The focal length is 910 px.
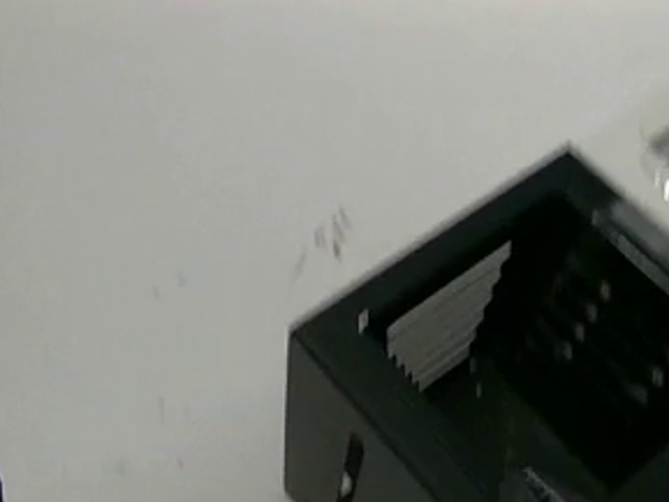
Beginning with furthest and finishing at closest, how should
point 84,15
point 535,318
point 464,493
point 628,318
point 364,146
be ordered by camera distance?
point 84,15 → point 364,146 → point 535,318 → point 628,318 → point 464,493

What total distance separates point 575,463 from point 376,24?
0.259 m

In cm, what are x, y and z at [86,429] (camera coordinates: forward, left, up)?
(35.9, 10.1, -7.2)

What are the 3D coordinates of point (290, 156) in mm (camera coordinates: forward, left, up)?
(441, 21, 44)

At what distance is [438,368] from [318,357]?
3.66 inches

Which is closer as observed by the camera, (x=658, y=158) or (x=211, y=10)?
(x=658, y=158)

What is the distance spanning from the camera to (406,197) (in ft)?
1.416

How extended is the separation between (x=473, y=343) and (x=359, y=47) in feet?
0.686

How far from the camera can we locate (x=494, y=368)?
350 millimetres

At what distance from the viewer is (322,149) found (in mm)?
444

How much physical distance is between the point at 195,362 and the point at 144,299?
38 mm

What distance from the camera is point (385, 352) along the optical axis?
0.240 m

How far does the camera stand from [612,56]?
490mm

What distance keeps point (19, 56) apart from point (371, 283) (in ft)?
0.961

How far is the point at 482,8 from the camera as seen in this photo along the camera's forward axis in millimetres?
503

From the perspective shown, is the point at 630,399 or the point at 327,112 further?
the point at 327,112

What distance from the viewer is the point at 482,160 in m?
0.447

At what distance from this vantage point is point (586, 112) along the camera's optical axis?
46.8cm

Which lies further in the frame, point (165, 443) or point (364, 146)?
point (364, 146)

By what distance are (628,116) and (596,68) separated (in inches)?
7.93

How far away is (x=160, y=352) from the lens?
380 millimetres

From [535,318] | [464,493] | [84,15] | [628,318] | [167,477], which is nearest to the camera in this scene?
[464,493]

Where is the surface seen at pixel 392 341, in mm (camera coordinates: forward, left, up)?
(266, -17, -27)
